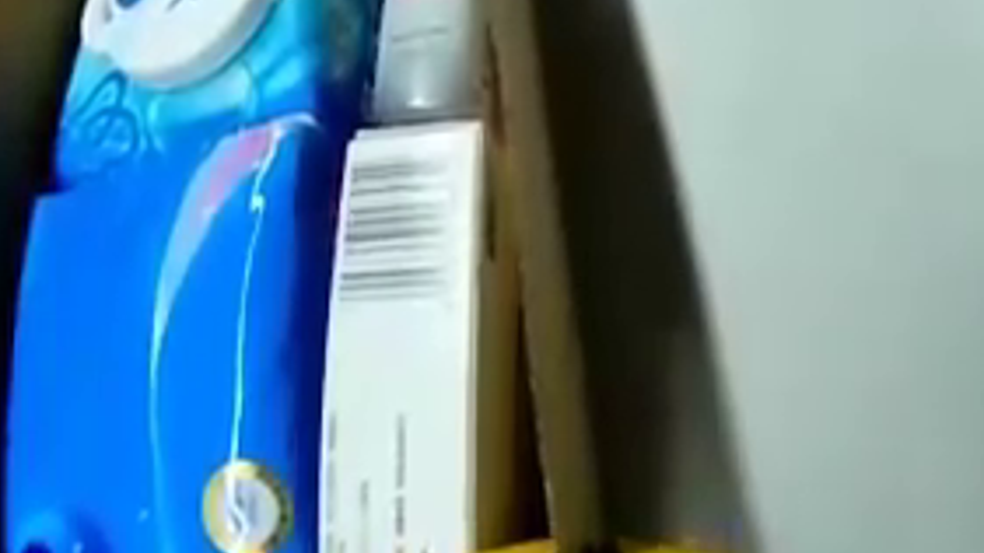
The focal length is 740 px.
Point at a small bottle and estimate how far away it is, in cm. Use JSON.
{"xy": [428, 22], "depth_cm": 19.8}
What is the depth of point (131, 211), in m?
0.162
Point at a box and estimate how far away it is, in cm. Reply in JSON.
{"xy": [414, 477], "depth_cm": 11.4}
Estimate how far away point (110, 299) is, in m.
0.151
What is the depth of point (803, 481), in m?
0.163
